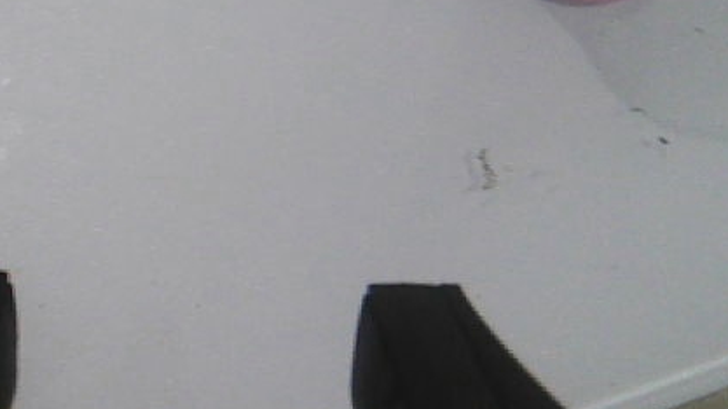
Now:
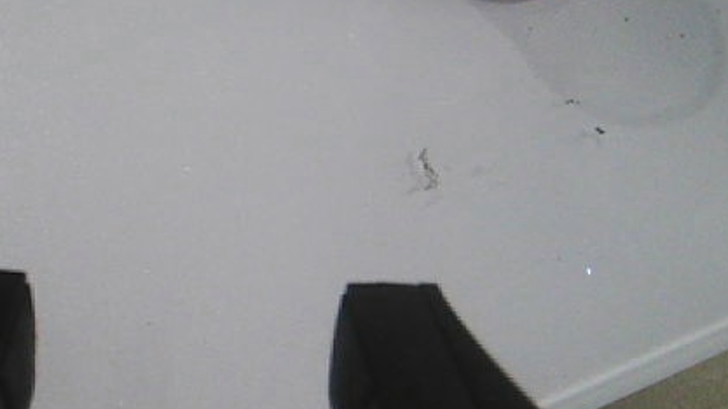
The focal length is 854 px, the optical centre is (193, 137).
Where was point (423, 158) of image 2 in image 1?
[482, 157]
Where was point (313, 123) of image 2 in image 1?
[372, 116]
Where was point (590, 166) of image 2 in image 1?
[653, 179]
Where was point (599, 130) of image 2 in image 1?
[663, 140]
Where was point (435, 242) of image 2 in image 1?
[489, 244]
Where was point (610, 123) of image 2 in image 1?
[674, 133]
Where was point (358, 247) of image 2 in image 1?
[411, 244]
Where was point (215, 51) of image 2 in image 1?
[278, 38]
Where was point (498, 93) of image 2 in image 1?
[563, 98]
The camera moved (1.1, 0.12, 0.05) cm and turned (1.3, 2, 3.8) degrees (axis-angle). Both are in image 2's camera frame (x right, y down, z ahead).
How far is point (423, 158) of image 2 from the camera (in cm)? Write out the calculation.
Match in image 1: (482, 157)
Lens distortion: small
Without the rotation = (482, 157) rotated by (-1.3, -2, -3.8) degrees = (451, 158)
Disparity in x = 451 - 423 = 28 px
Pixels from centre = 451 - 193 = 258 px
Depth = (focal length × move right - pixels from centre × move ahead) / disparity = (854 × 1.1 - 258 × 0.05) / 28 = (939.4 - 12.9) / 28 = 926.5 / 28 = 33.1 cm
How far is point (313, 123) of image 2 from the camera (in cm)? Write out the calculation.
Match in image 1: (372, 116)
Lens distortion: small
Without the rotation = (372, 116) rotated by (-1.3, -2, -3.8) degrees = (340, 125)
Disparity in x = 340 - 313 = 27 px
Pixels from centre = 340 - 193 = 147 px
Depth = (focal length × move right - pixels from centre × move ahead) / disparity = (854 × 1.1 - 147 × 0.05) / 27 = (939.4 - 7.35) / 27 = 932.05 / 27 = 34.5 cm
